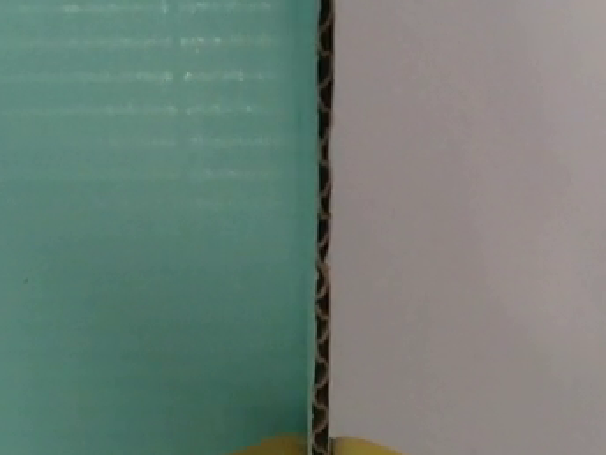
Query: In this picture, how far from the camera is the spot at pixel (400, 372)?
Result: 0.159 m.
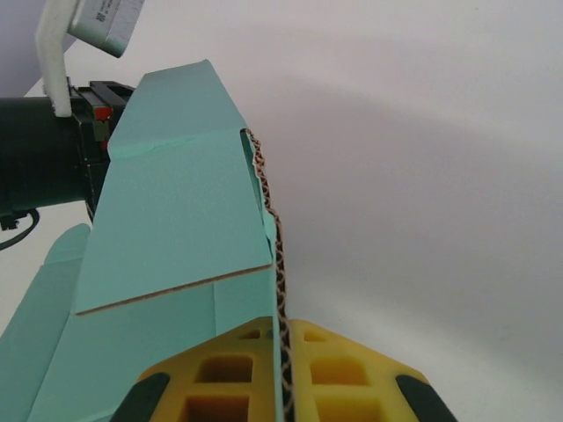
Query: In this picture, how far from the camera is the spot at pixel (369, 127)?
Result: 0.318 m.
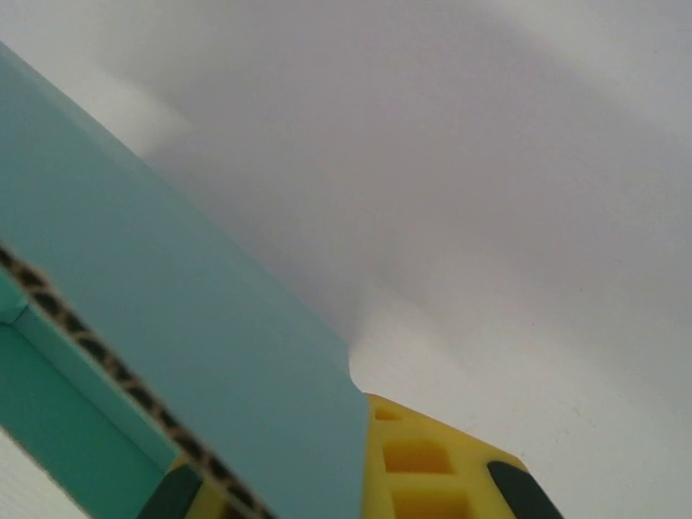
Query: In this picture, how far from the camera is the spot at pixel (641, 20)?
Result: 0.216 m.
